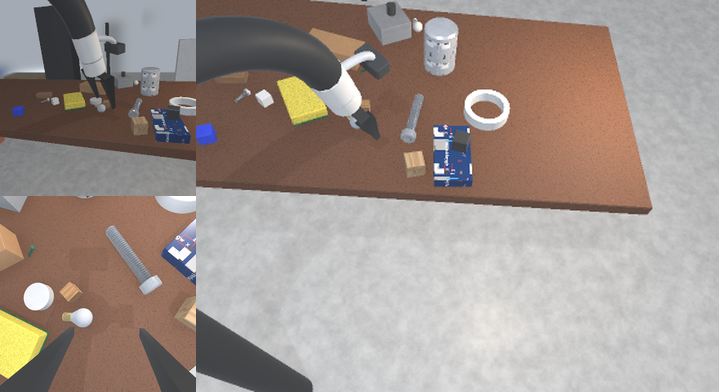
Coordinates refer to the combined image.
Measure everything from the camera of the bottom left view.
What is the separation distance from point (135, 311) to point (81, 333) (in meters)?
0.095

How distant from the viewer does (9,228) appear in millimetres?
272

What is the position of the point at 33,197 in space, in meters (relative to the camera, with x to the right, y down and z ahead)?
(-0.132, -0.202, 0.271)

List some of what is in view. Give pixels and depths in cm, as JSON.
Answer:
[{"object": "cube", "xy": [71, 292], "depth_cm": 19.6}, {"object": "bulb", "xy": [79, 317], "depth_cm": 18.0}, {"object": "bolt", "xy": [133, 261], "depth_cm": 18.1}, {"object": "cap", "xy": [38, 297], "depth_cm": 21.8}, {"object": "sponge", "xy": [8, 341], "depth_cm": 20.0}]

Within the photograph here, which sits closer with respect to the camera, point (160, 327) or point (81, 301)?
point (160, 327)

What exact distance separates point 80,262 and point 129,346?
0.164m

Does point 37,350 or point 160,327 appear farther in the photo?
point 37,350

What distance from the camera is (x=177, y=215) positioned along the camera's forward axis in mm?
198

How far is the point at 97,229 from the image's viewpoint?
0.747 feet

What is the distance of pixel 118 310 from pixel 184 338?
10.7 centimetres

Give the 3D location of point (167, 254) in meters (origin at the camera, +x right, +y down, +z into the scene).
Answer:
(0.107, -0.060, 0.176)

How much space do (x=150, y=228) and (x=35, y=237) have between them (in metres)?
0.218

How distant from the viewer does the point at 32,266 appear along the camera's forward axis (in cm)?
24.6

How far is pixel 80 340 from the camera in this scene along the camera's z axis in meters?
0.205

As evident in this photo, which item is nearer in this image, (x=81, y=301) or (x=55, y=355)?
(x=55, y=355)

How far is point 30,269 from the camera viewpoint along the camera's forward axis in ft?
0.806

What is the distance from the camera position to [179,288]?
0.594 feet

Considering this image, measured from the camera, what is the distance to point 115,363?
18.7 cm
